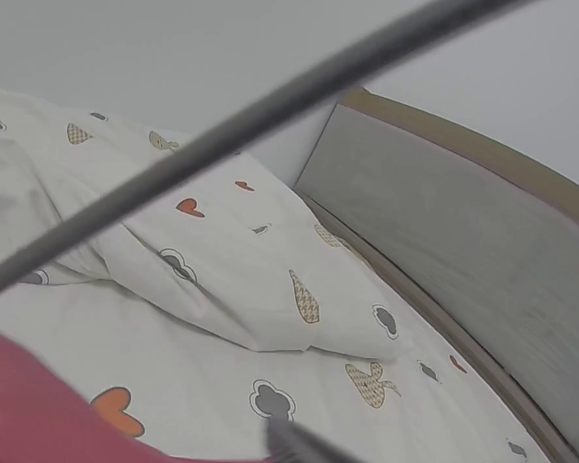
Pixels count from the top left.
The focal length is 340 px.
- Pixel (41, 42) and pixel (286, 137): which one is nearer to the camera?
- Pixel (41, 42)
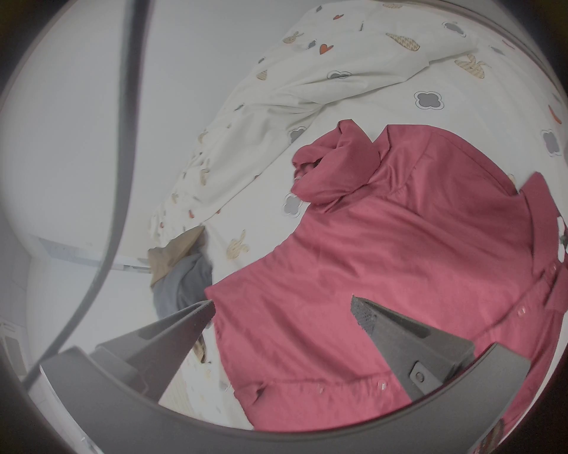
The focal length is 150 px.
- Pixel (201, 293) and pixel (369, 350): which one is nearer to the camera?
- Pixel (369, 350)
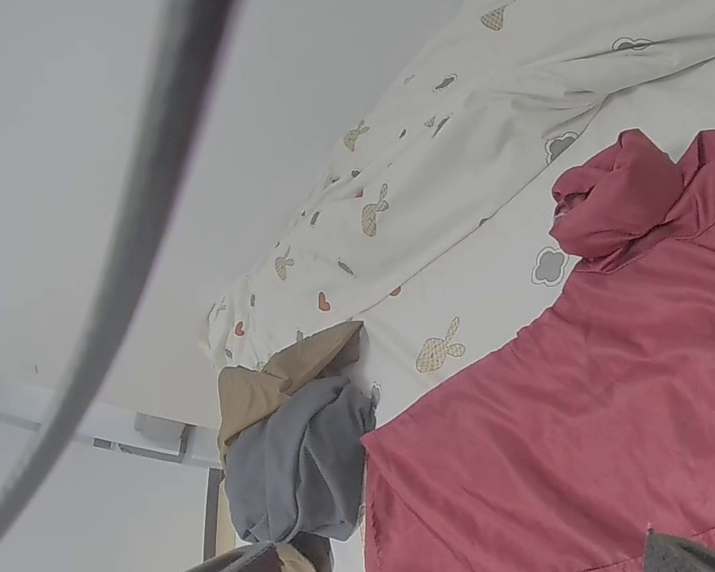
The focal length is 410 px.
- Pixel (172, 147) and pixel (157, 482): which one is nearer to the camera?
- Pixel (172, 147)
